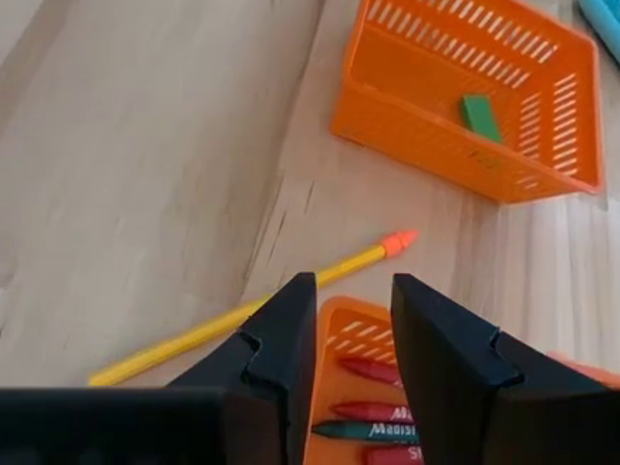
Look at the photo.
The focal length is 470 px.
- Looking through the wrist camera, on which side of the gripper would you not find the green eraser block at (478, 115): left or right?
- Left.
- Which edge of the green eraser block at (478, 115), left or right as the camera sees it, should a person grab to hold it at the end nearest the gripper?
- Left.
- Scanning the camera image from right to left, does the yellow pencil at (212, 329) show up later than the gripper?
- Yes.
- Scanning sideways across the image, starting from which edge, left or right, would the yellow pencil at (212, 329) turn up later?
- Right.
